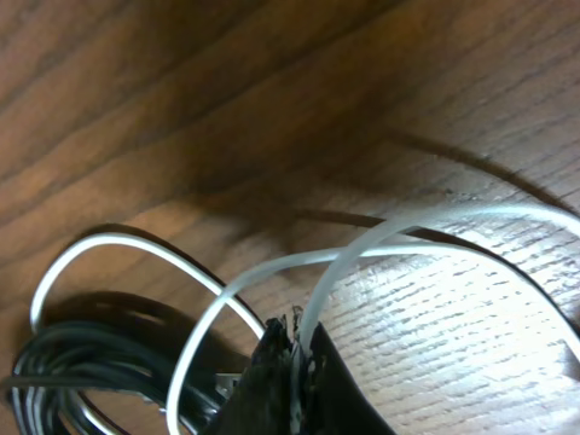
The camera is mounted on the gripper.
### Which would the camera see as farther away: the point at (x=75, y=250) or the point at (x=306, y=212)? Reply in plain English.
Comparing the point at (x=75, y=250) with the point at (x=306, y=212), the object at greater depth is the point at (x=75, y=250).

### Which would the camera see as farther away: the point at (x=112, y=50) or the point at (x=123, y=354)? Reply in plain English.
Comparing the point at (x=112, y=50) with the point at (x=123, y=354), the object at greater depth is the point at (x=123, y=354).

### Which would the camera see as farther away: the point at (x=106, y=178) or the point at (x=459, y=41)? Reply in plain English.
Comparing the point at (x=106, y=178) with the point at (x=459, y=41), the object at greater depth is the point at (x=106, y=178).

